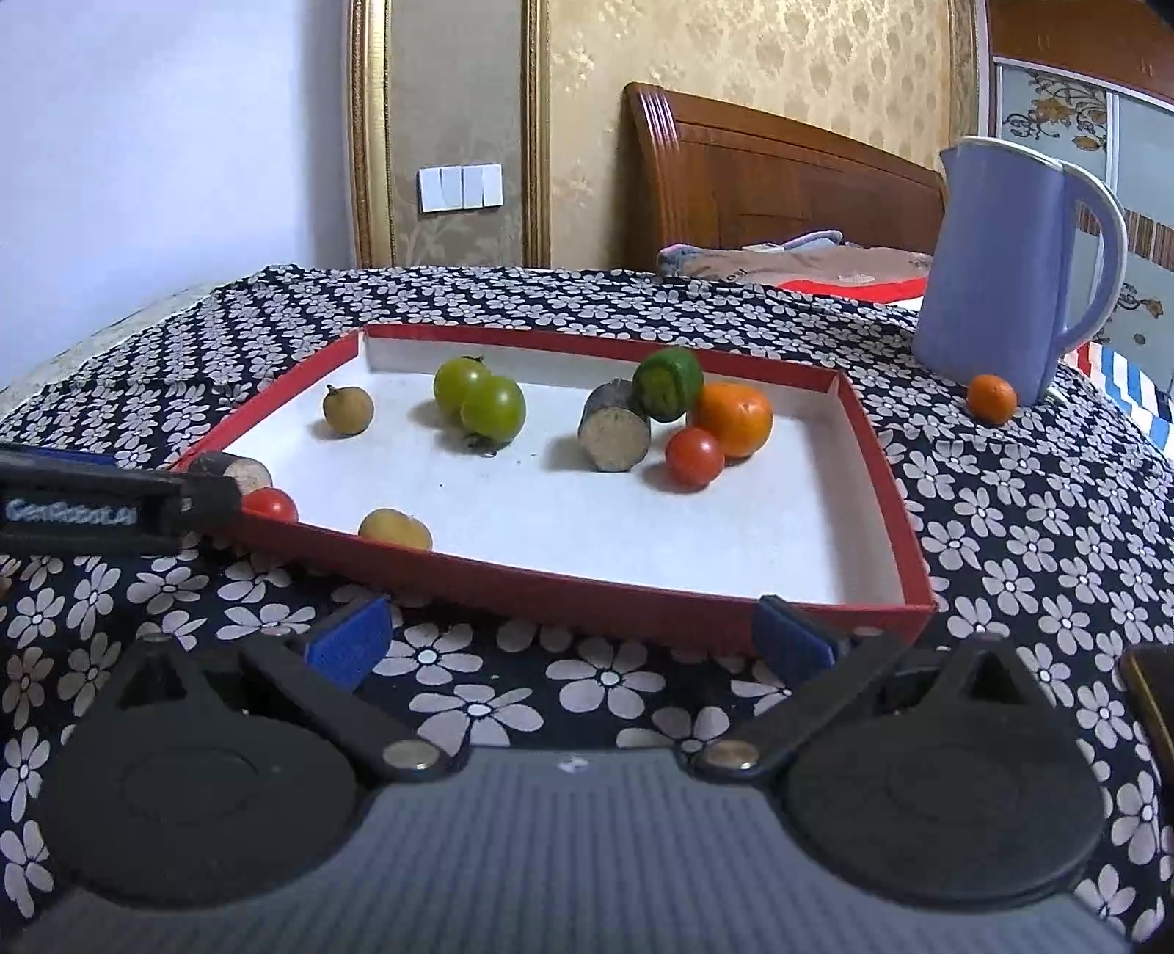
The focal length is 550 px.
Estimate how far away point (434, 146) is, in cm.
91.5
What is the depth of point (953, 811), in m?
0.04
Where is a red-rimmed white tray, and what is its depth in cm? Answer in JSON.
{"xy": [558, 580], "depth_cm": 16.1}
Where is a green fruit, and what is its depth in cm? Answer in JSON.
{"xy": [666, 375], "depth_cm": 24.7}
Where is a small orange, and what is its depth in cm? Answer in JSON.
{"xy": [991, 398], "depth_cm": 32.2}
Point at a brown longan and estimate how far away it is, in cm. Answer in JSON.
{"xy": [347, 409], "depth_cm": 28.6}
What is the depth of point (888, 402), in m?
0.35
